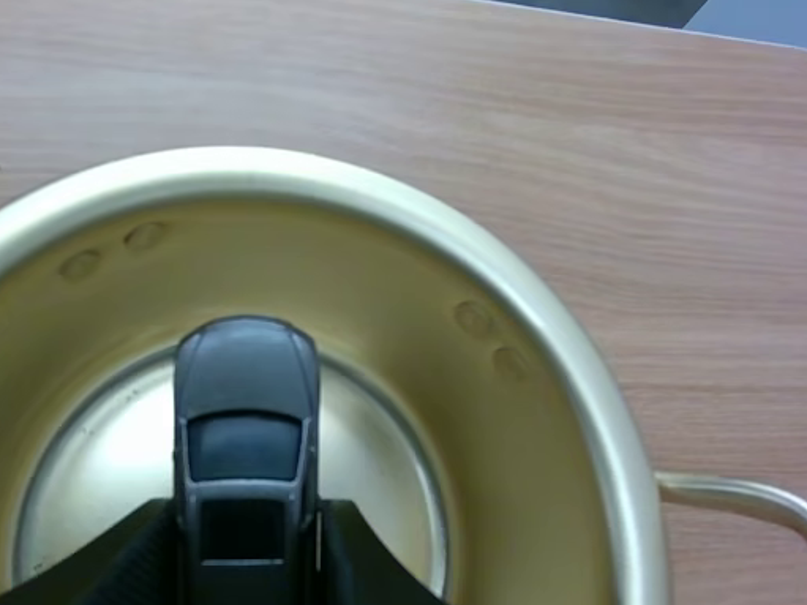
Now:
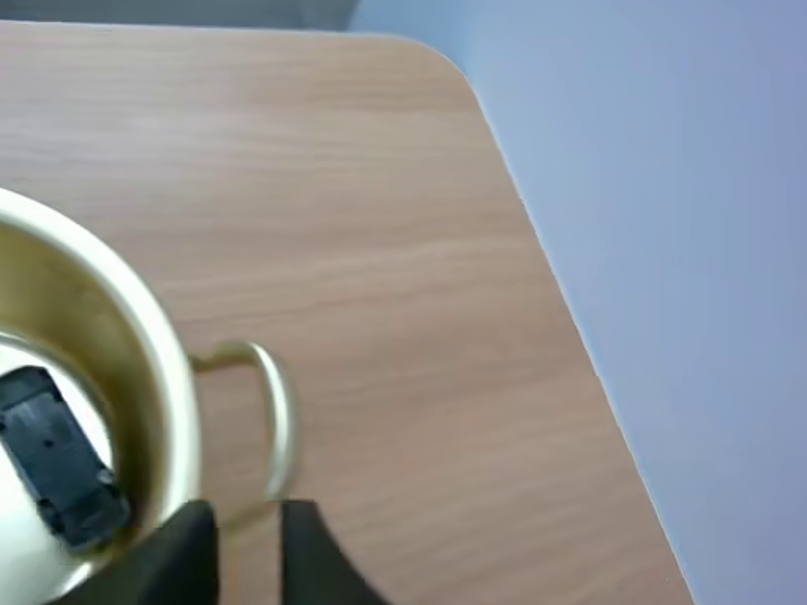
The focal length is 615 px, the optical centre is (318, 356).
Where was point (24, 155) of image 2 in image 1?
[381, 146]
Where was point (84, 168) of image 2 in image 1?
[443, 171]
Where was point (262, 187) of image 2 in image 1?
[638, 228]
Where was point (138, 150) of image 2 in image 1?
[503, 160]
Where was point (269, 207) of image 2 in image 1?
[643, 255]
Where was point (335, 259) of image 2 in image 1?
[715, 336]
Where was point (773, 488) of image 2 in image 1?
out of view
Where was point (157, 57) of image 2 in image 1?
[533, 49]
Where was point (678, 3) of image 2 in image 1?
out of view
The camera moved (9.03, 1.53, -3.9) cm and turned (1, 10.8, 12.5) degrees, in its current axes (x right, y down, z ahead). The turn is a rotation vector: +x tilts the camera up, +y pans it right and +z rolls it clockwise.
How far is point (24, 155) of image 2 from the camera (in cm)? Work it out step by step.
Match in image 1: (381, 146)
Lens distortion: small
Corrected for the turn = (381, 146) rotated by (-1, -10.8, -12.5) degrees = (220, 161)
Parallax in x = 220 - 24 = 196 px
Pixels from centre = 220 - 318 = -98 px
Depth = (focal length * move right - pixels from centre * move ahead) / parallax = (615 * 9.03 - (-98) * (-3.9)) / 196 = (5553.45 - 382.2) / 196 = 5171.25 / 196 = 26.4 cm
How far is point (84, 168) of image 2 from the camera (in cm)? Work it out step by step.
Match in image 1: (443, 171)
Lens distortion: small
Corrected for the turn = (443, 171) rotated by (-1, -10.8, -12.5) degrees = (285, 175)
Parallax in x = 285 - 84 = 201 px
Pixels from centre = 285 - 318 = -33 px
Depth = (focal length * move right - pixels from centre * move ahead) / parallax = (615 * 9.03 - (-33) * (-3.9)) / 201 = (5553.45 - 128.7) / 201 = 5424.75 / 201 = 27.0 cm
